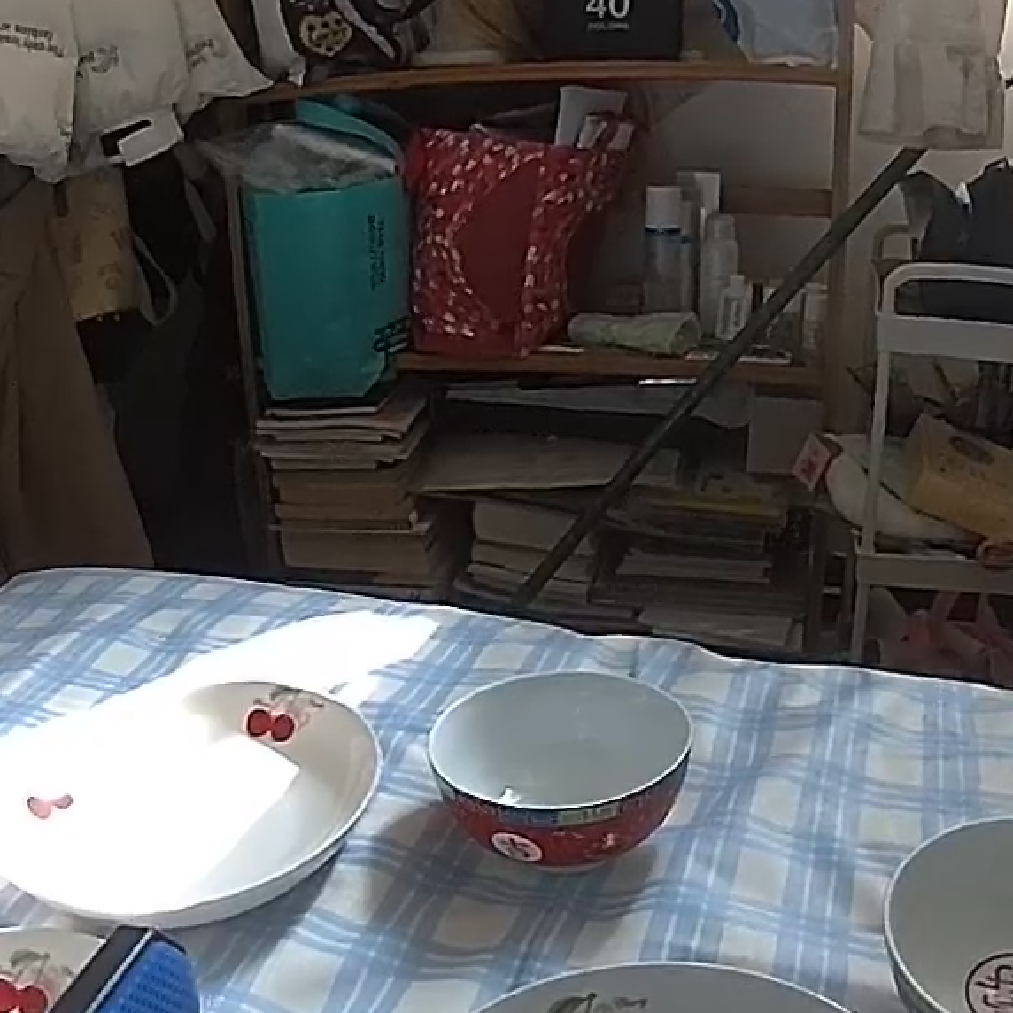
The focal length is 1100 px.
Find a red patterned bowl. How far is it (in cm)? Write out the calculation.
Pixel: (560, 769)
Endpoints: (433, 769), (686, 769)
Size in the image = 686 - 433 = 253 px
Actual size: about 11.0 cm
Depth = focal length * actual size / size in the image = 1100 * 11.0 / 253 = 47.8 cm
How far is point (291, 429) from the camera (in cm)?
120.4
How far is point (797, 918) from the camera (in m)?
0.434
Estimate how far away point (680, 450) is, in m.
1.281
